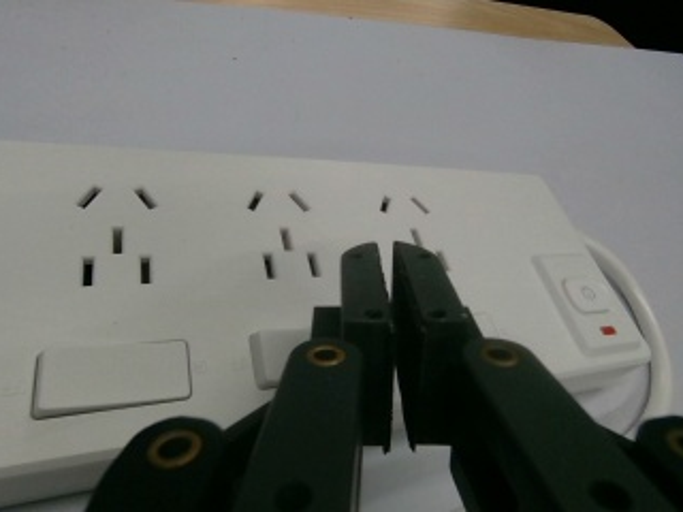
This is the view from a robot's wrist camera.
How much is the width of the switch near (103, 378)? Tell me briefly.

Just about 1.3 centimetres.

I'd like the distance from the camera to the power strip. Answer in a sentence.

It's 11.0 centimetres away.

